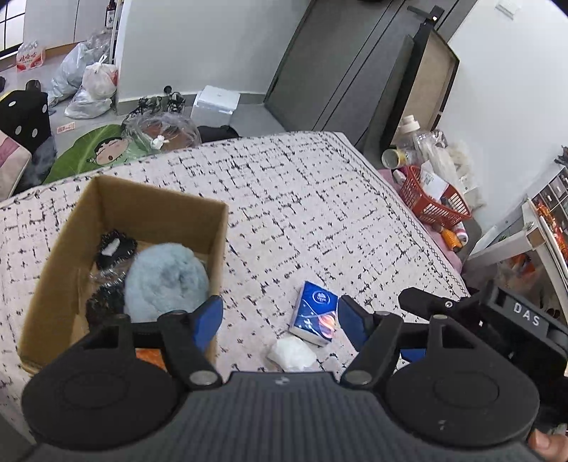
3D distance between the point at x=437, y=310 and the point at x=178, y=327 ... 14.7 cm
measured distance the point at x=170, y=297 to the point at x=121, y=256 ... 10.0 cm
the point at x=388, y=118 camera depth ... 66.4 cm
